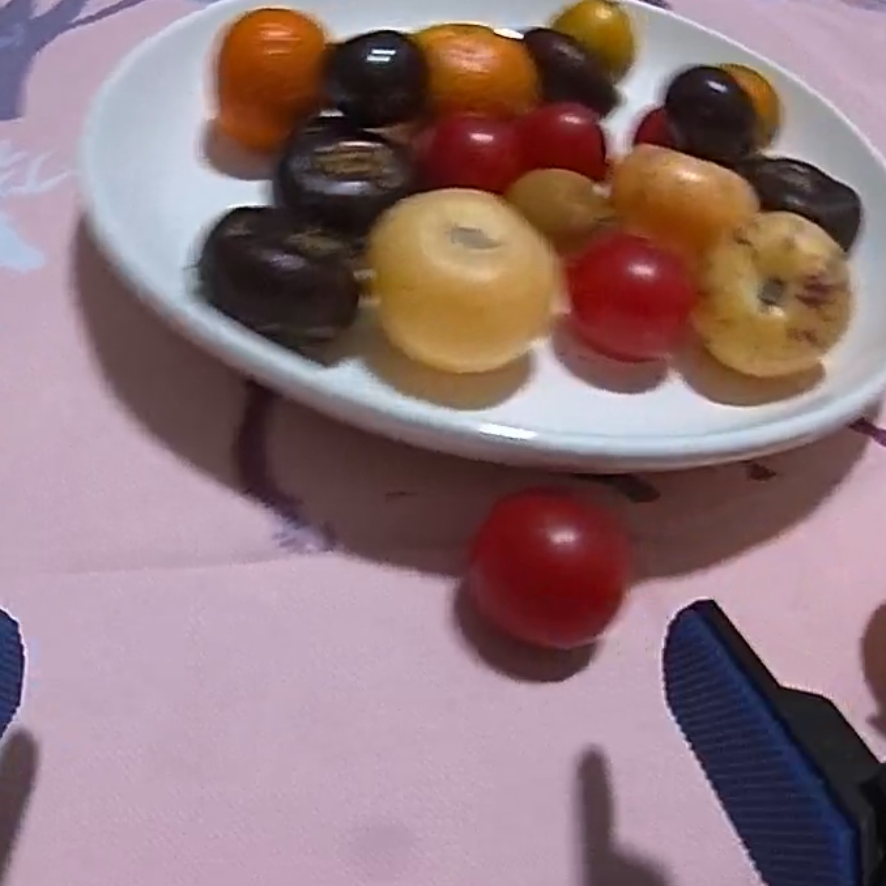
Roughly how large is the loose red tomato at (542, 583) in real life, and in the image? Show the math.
Physical size: about 3.0 cm
Endpoints: (521, 644), (576, 493)
Apparent size = sqrt((576 - 521)^2 + (644 - 493)^2) = 161 px
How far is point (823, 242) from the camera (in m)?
0.17
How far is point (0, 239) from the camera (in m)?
0.23
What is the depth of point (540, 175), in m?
0.21
